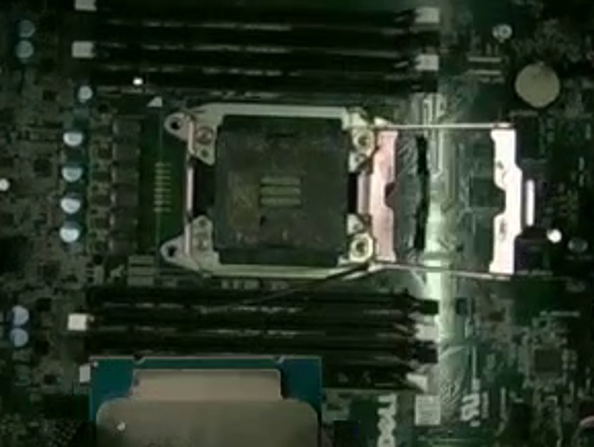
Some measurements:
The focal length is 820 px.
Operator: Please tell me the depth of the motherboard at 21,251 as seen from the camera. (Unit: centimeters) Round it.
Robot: 34
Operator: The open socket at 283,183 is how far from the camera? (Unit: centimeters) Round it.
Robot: 36
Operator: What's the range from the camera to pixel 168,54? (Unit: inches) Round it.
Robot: 14
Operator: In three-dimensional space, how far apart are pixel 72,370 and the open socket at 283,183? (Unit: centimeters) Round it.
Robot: 12
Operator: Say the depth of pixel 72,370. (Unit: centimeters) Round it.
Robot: 35
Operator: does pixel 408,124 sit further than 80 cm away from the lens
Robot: No.
